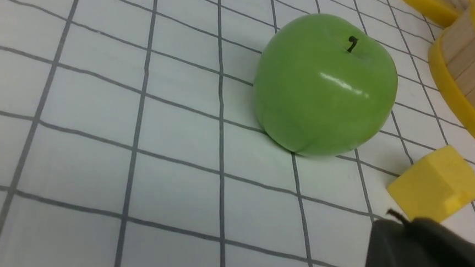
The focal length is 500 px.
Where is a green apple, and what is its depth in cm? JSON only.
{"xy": [325, 86], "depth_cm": 25.2}
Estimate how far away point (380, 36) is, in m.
0.45
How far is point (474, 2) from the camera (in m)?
0.44
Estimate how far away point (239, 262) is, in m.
0.23
